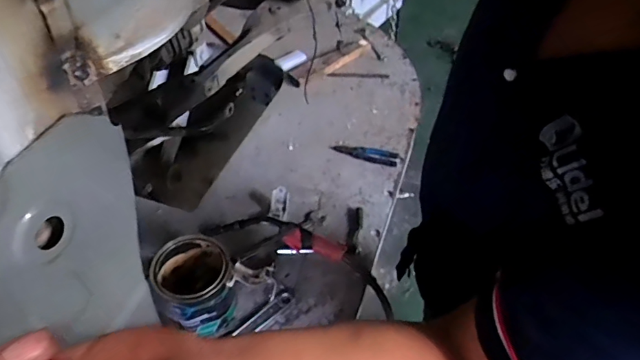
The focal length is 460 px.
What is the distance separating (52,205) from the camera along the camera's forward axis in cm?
26.0

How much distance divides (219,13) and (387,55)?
0.72 meters

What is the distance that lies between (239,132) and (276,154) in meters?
0.80

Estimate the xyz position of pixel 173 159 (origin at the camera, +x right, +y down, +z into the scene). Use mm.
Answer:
(-584, -83, 1835)

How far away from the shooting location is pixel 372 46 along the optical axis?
1.91 m

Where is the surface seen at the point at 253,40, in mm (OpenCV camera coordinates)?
(-170, -357, 1181)

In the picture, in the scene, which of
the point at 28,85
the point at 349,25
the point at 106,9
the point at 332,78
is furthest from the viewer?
the point at 349,25

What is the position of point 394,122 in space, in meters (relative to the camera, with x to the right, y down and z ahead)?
(0.250, -0.192, 1.544)

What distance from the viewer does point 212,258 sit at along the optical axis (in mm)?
1062

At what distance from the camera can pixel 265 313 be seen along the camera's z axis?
3.429 ft

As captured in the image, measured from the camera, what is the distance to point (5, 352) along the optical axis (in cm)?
17.8

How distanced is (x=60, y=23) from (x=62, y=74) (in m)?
0.03

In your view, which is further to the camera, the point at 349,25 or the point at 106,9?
the point at 349,25

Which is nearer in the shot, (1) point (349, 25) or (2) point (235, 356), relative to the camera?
(2) point (235, 356)

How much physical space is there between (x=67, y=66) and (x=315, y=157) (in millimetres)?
1169

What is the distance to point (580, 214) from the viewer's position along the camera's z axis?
0.32 metres

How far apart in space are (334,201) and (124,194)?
0.98 m

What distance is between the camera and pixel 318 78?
5.558 feet

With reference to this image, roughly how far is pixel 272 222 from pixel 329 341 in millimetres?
860

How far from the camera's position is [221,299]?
950 mm

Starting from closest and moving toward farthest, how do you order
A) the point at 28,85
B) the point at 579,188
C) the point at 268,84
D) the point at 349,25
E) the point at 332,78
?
the point at 28,85 → the point at 579,188 → the point at 332,78 → the point at 268,84 → the point at 349,25

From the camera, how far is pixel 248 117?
2.10 metres
